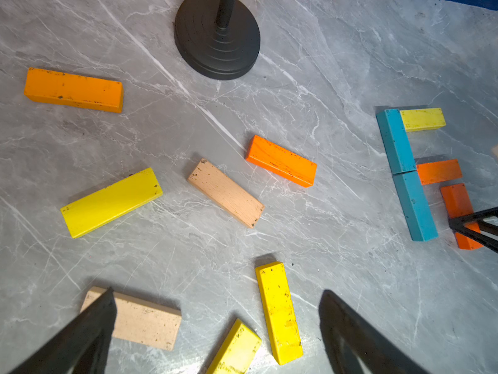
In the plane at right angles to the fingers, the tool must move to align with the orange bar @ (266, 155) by 5.6 cm right and 0.3 cm up.
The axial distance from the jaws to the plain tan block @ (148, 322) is 5.6 cm.
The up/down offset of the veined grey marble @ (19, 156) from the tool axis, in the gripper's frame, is 1.7 cm up.
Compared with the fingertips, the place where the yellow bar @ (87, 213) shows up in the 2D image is higher.
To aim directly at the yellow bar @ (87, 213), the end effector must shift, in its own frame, down.
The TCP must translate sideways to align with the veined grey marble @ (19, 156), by 19.7 cm left.
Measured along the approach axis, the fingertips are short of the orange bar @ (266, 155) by 17.7 cm.
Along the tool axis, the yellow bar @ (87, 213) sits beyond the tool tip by 10.2 cm.
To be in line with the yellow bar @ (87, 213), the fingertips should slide 12.4 cm left.
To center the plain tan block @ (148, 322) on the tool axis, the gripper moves 6.6 cm left and 10.6 cm down.
